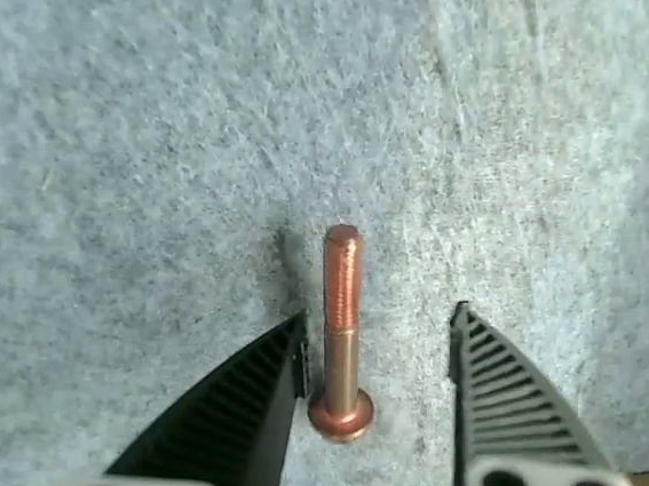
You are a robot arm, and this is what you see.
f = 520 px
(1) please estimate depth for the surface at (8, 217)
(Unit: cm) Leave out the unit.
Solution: 12.7
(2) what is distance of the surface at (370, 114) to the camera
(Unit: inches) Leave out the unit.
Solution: 5.3
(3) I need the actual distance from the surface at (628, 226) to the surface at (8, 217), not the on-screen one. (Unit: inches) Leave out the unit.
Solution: 7.0
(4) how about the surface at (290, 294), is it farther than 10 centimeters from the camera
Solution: Yes.
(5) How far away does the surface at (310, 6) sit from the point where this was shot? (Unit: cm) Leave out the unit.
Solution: 12.1
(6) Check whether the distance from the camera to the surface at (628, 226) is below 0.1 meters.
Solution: No.
